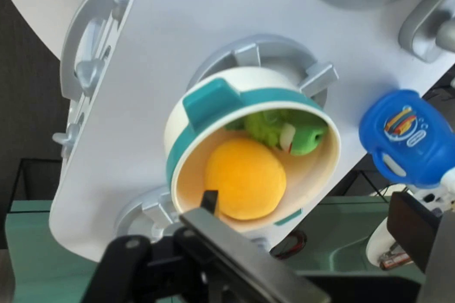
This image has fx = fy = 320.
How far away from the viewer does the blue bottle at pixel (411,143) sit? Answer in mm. 284 millimetres
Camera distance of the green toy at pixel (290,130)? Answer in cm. 22.1 centimetres
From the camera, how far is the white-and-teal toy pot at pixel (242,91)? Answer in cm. 18.9 centimetres
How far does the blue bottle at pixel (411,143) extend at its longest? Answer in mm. 109 millimetres
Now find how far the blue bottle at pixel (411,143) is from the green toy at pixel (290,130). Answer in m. 0.133 metres
